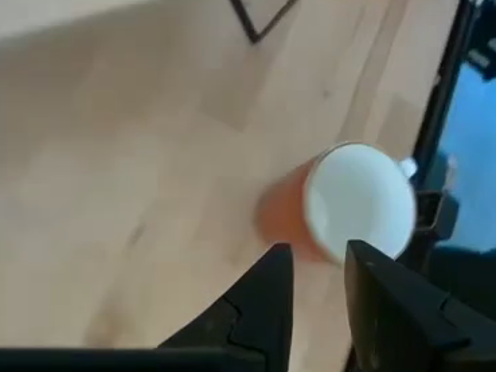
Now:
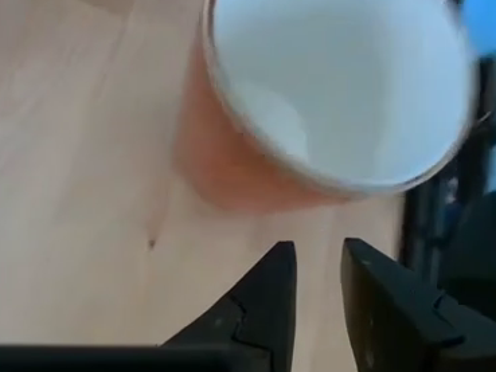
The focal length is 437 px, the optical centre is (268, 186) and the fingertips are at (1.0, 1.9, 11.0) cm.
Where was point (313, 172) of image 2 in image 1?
[331, 251]
